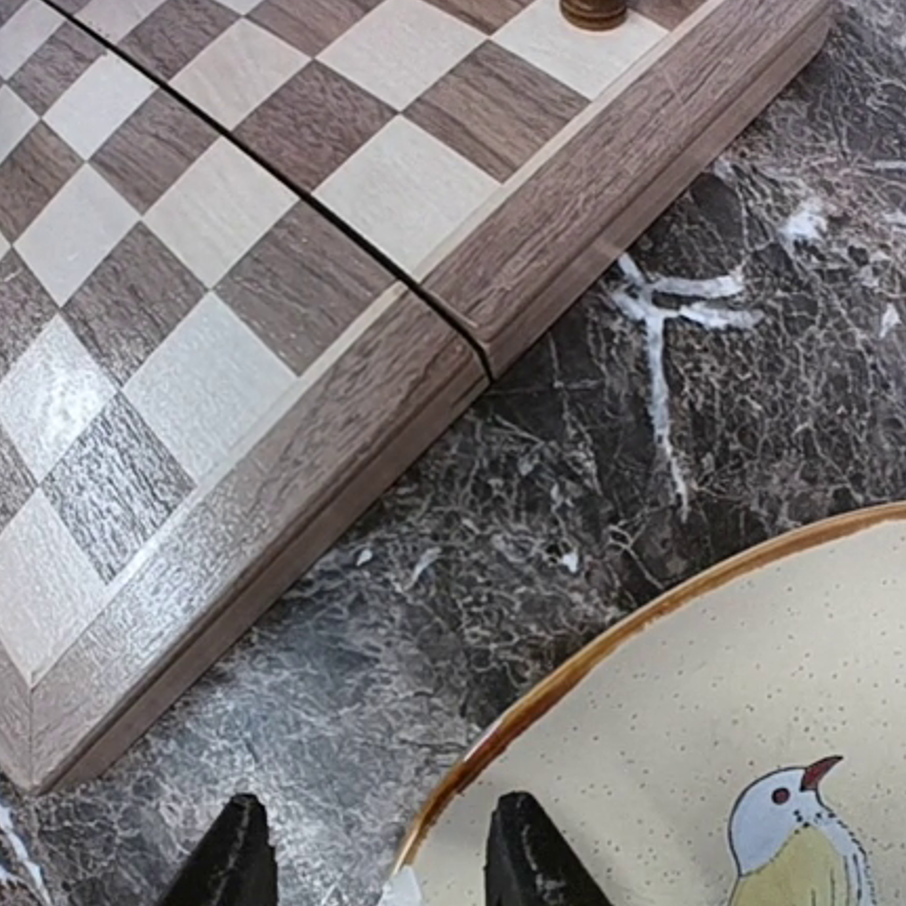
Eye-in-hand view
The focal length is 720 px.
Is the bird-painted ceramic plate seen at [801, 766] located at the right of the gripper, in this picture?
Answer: Yes
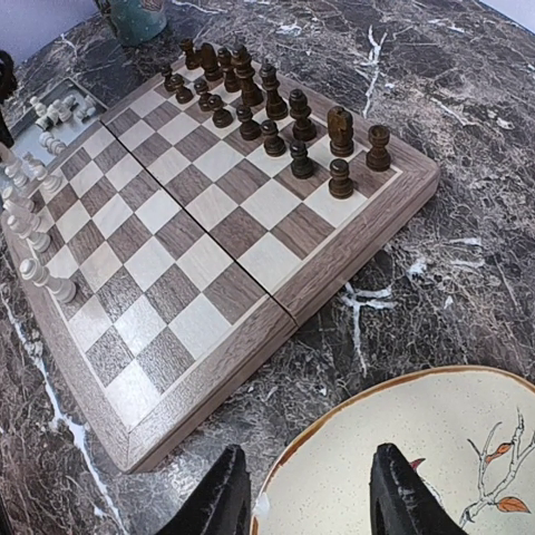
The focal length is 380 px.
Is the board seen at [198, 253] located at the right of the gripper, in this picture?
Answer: No
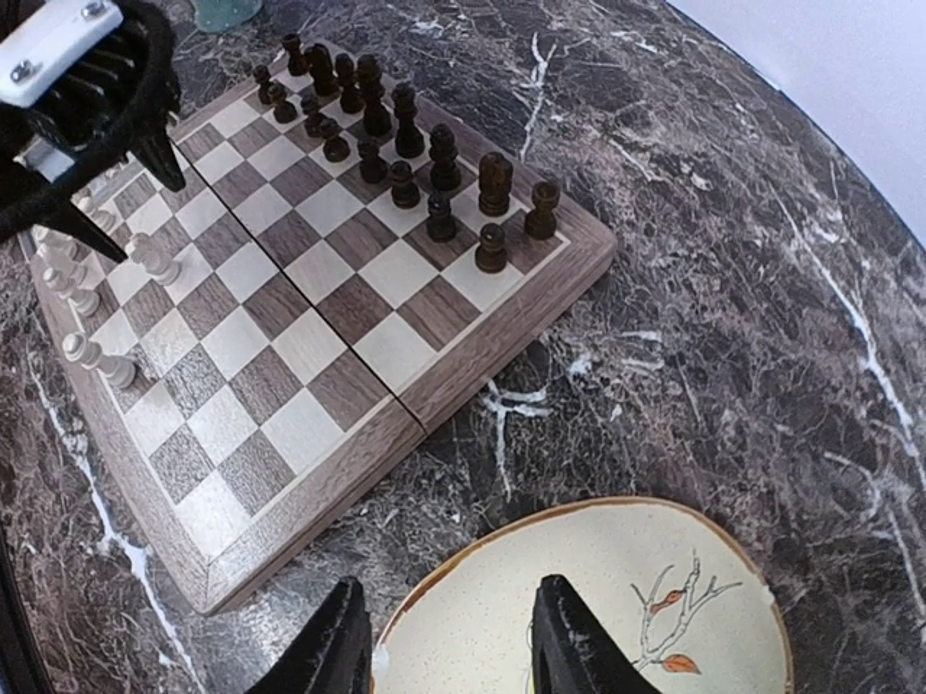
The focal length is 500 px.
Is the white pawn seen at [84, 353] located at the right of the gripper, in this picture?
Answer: No
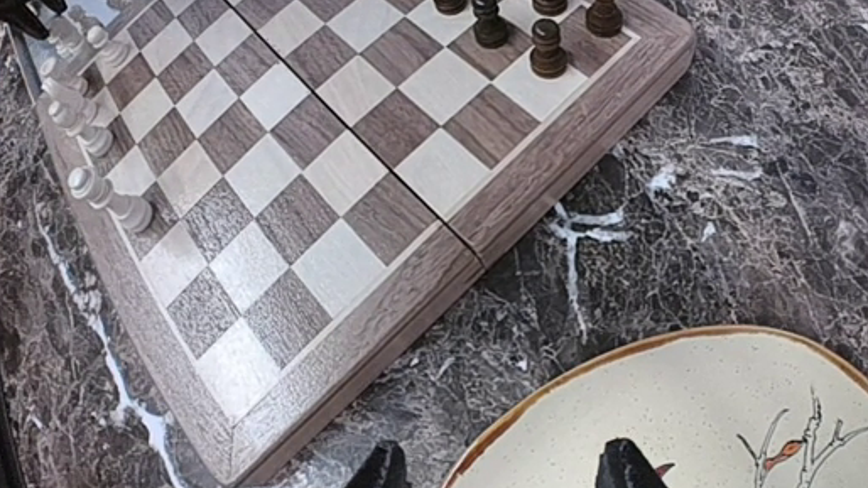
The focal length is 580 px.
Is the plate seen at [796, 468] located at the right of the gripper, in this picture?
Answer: Yes
